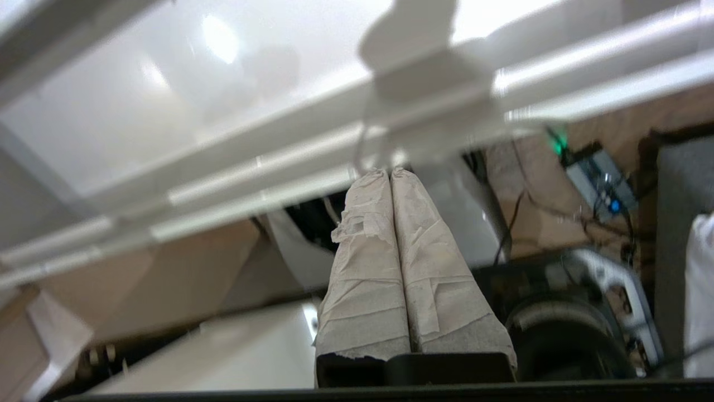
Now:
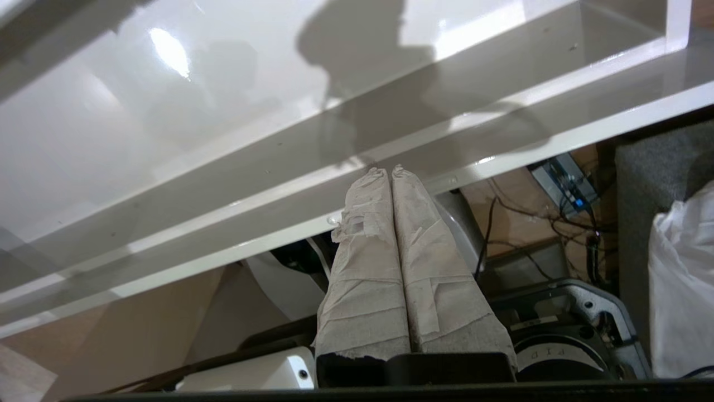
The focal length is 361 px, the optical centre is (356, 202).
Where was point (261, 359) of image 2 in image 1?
[277, 308]
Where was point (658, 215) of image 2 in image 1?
[698, 218]
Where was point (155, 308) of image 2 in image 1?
[187, 276]
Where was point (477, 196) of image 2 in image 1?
[507, 193]
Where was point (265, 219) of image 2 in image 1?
[291, 173]
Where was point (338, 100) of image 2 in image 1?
[370, 73]
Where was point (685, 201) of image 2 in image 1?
out of view
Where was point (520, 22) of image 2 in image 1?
[557, 3]
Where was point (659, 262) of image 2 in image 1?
[697, 268]
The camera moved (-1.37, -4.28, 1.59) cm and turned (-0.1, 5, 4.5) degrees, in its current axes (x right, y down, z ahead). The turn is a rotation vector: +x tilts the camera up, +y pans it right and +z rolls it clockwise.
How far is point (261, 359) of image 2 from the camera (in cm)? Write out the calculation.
Same point in image 1: (277, 308)
Lens distortion: small
Corrected for the turn = (277, 308) rotated by (0.1, -5, -4.5) degrees = (252, 317)
Shift in y = 317 - 359 = -42 px
Pixels from centre = 317 - 202 = 115 px
Depth = (focal length * move down - pixels from centre * move ahead) / shift = (361 * (-4.28) - 115 * 1.59) / (-42) = (-1545.08 - 182.85) / (-42) = -1727.93 / (-42) = 41.1 cm
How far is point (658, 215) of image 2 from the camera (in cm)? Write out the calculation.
Same point in image 1: (698, 218)
Lens distortion: too large to triangulate
Estimated depth: about 65.2 cm
